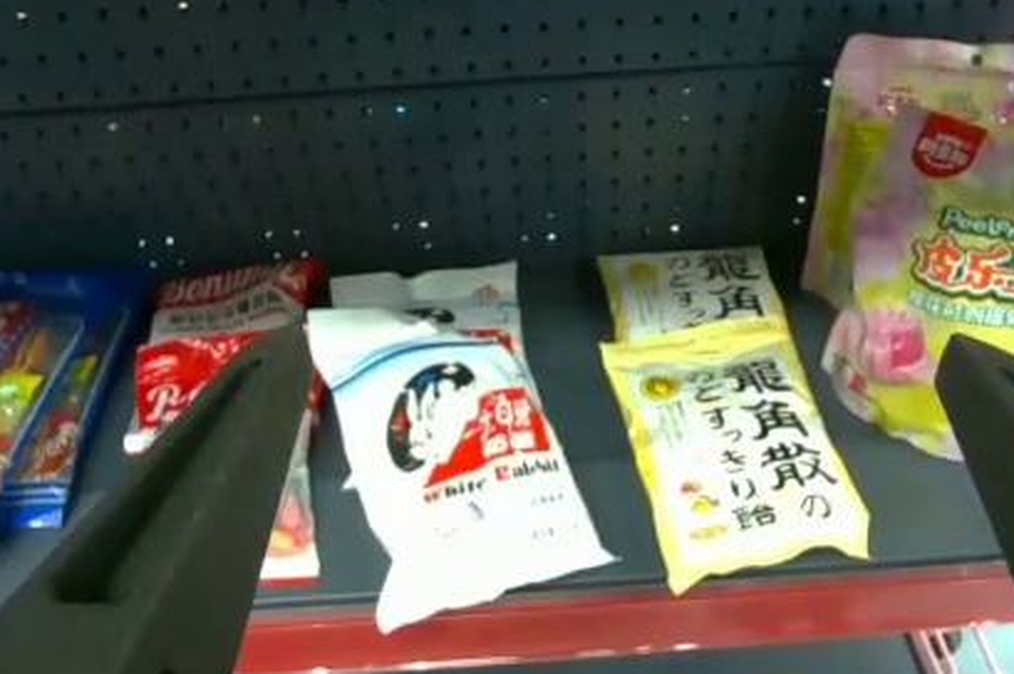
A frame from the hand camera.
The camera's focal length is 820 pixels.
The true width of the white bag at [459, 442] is 5 in.
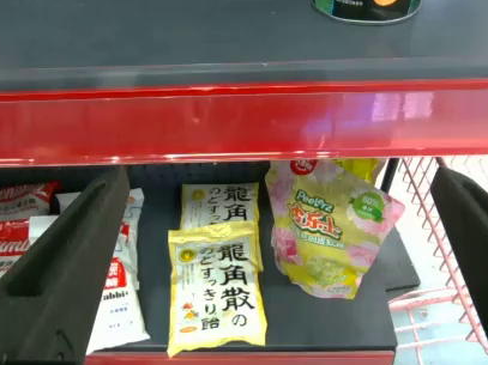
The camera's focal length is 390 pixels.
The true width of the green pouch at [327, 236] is 6 in.
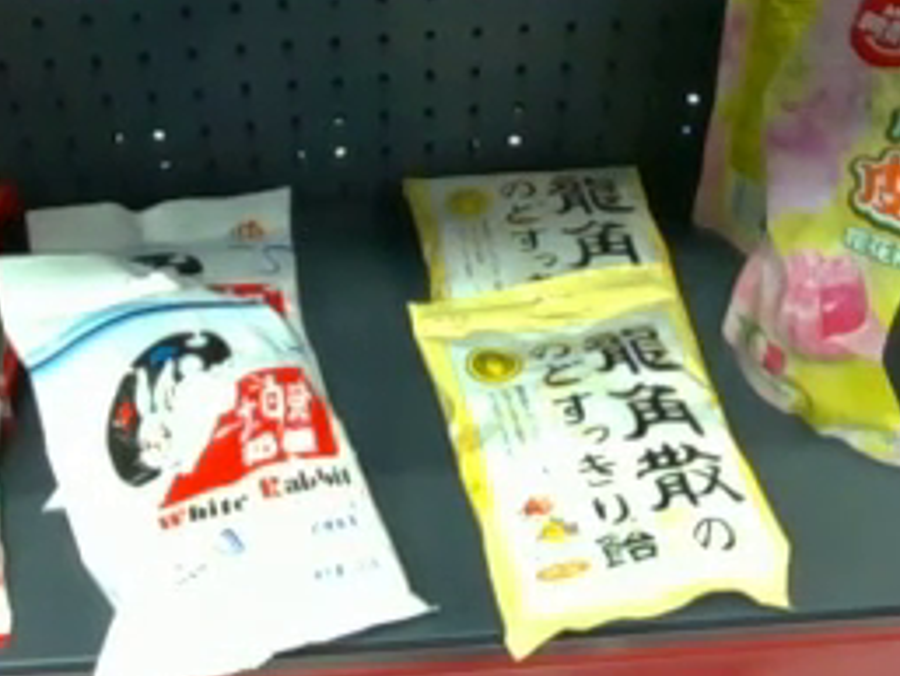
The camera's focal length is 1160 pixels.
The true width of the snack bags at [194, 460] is 4 in.
